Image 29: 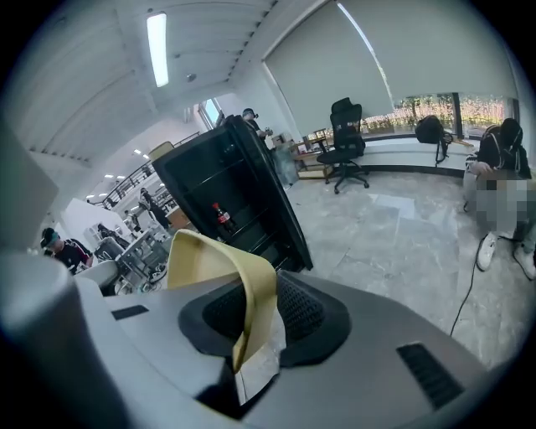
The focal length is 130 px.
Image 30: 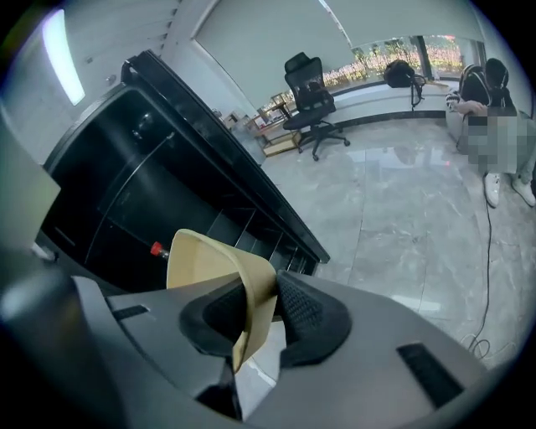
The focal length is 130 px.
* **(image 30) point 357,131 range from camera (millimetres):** 1115
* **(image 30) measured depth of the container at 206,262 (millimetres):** 146
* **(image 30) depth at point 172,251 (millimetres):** 146
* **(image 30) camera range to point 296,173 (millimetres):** 1299
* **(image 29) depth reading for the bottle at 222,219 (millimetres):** 541
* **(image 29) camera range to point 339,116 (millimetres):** 1273
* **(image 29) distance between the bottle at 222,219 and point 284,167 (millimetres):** 1915
